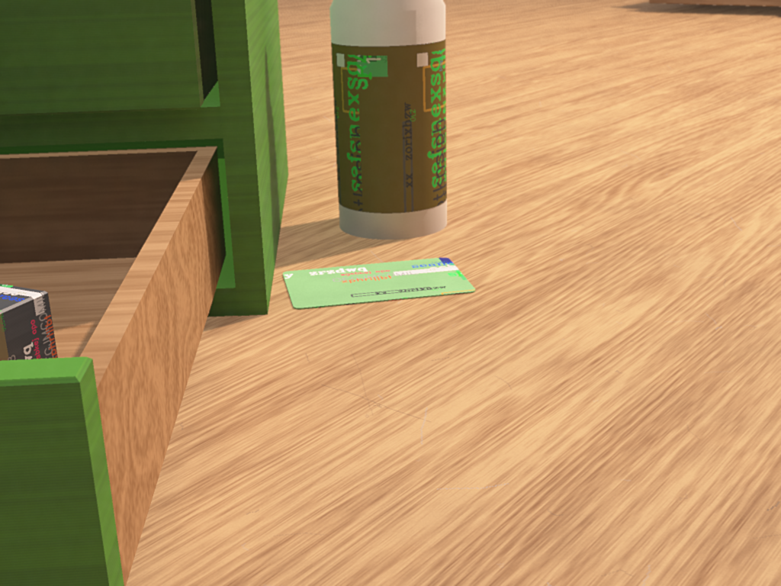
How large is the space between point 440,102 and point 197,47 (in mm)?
173

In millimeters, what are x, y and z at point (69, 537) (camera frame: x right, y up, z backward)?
(-69, -52, -215)

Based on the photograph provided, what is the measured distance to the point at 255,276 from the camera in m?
0.446

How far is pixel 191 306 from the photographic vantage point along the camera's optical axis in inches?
14.61

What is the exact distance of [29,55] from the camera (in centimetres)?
39.7

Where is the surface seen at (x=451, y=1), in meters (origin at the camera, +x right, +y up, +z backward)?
(0.139, 0.657, -2.275)

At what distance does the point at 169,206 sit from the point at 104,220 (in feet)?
0.379

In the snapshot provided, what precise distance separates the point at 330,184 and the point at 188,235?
315 millimetres

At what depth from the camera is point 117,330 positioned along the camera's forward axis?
0.258m

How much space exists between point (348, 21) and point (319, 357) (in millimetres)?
204

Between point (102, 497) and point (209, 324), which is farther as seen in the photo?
point (209, 324)

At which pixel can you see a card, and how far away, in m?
(375, 283), 0.486 m

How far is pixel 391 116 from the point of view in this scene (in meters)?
0.532

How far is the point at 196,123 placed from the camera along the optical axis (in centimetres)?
42.2

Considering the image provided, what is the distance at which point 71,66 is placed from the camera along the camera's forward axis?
0.399m

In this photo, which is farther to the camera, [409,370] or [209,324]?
[209,324]

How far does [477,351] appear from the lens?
40.7 cm

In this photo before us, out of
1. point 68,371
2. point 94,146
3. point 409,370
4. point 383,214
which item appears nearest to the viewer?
point 68,371
